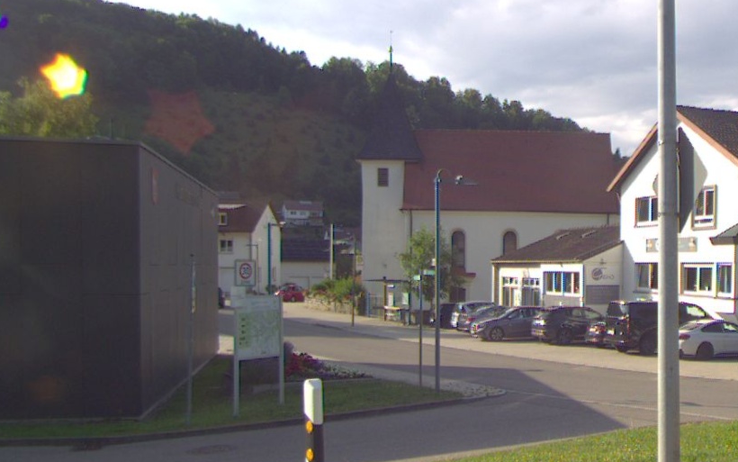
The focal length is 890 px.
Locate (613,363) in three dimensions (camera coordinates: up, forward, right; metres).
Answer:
(-4.01, 27.20, 7.77)

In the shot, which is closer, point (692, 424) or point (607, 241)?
point (692, 424)

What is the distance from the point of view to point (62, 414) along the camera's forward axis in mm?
19691

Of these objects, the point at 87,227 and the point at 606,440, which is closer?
the point at 606,440

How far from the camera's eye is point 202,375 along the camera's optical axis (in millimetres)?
26016

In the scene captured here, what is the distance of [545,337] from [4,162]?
2417cm

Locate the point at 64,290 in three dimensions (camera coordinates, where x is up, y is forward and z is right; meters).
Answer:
(-1.25, 20.03, -6.24)

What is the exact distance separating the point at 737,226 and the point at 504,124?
4013 cm

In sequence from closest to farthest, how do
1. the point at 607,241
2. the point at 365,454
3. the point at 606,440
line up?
the point at 606,440 < the point at 365,454 < the point at 607,241

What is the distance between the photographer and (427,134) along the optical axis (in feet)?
236

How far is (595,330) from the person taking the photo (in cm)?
3517

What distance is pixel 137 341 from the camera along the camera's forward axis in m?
20.2

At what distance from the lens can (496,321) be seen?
40520 mm

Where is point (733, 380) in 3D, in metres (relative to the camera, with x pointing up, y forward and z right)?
(-3.46, 20.31, 8.88)

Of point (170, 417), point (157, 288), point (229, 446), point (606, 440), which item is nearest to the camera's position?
point (606, 440)

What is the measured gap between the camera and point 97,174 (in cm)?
2012

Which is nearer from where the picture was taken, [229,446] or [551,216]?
[229,446]

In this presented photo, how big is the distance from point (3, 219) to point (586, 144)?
55815 mm

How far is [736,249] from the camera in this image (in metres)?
32.3

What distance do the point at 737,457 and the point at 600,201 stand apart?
191 ft

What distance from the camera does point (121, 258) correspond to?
2009cm

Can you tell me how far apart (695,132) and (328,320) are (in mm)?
23739

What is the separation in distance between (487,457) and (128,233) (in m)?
11.4
